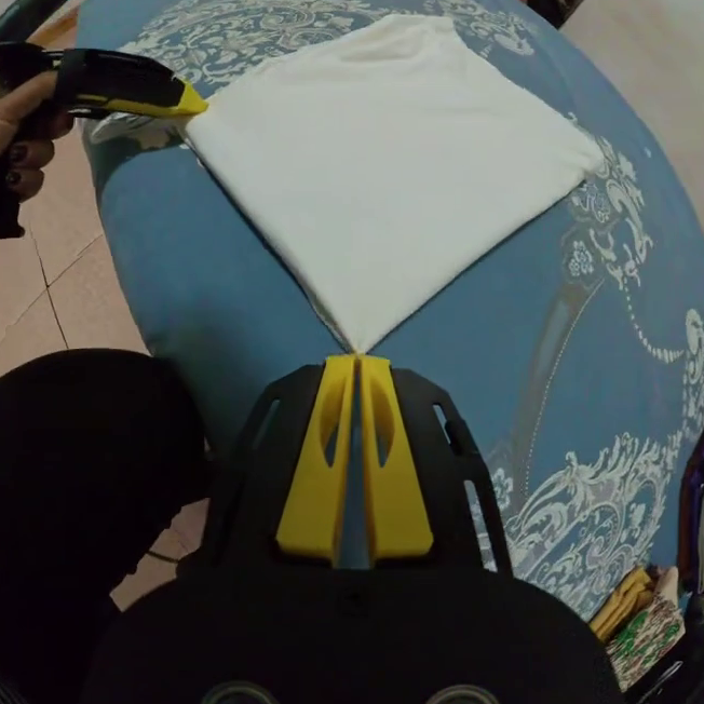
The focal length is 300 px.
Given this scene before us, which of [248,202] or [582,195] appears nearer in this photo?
[248,202]

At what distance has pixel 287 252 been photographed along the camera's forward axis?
289 mm

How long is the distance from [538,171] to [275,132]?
38.4cm

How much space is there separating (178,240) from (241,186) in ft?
0.290

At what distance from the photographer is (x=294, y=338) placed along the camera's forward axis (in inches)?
11.50

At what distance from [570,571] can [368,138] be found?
26.79 inches

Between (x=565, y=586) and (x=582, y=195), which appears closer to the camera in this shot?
(x=565, y=586)

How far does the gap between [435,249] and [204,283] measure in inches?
9.83

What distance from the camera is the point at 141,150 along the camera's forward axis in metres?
0.285

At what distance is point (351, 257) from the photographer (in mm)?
302

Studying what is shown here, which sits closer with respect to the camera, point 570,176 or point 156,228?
point 156,228

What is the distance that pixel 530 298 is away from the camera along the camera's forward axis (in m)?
0.345

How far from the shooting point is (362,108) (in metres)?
0.329

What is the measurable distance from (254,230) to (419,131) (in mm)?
258

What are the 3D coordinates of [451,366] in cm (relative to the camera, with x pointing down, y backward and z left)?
(1.5, -31.6, -10.8)

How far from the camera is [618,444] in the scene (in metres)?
0.352

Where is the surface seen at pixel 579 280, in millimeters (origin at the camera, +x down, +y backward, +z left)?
(-111, -368, -336)

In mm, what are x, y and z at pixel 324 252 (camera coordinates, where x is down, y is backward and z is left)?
(-101, -297, 28)

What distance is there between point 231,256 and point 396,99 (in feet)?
1.055

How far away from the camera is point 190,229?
0.940 ft

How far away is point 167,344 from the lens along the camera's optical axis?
273mm
